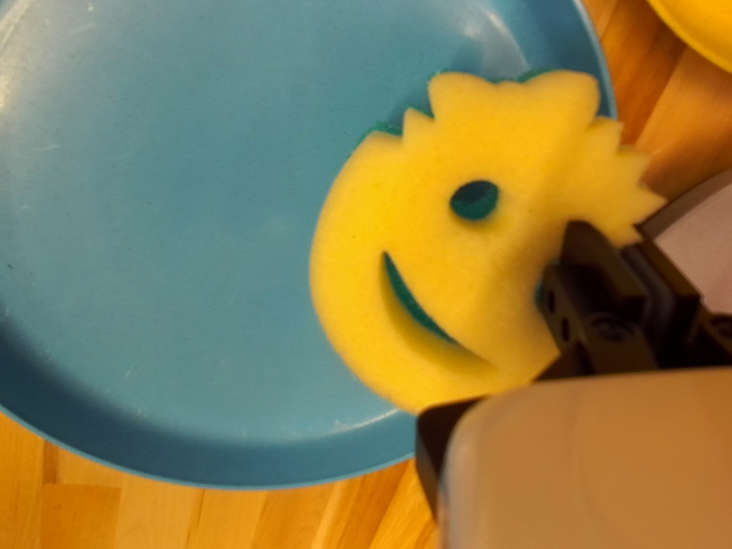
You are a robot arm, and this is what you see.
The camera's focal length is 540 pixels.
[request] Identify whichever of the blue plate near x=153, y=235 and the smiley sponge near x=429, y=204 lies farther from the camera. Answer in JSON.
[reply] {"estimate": "blue plate"}
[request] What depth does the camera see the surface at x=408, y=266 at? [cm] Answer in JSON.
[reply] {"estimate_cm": 14.9}
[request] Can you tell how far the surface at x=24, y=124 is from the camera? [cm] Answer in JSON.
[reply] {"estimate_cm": 17.9}
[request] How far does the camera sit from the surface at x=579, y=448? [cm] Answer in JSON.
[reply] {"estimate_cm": 6.9}
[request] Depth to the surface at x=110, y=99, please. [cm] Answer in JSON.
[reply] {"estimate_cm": 18.0}
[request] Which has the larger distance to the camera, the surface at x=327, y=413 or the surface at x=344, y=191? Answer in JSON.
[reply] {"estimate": "surface at x=327, y=413"}
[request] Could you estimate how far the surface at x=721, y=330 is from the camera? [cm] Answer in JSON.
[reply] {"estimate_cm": 10.8}
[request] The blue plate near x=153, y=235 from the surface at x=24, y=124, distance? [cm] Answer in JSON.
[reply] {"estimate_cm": 5.3}
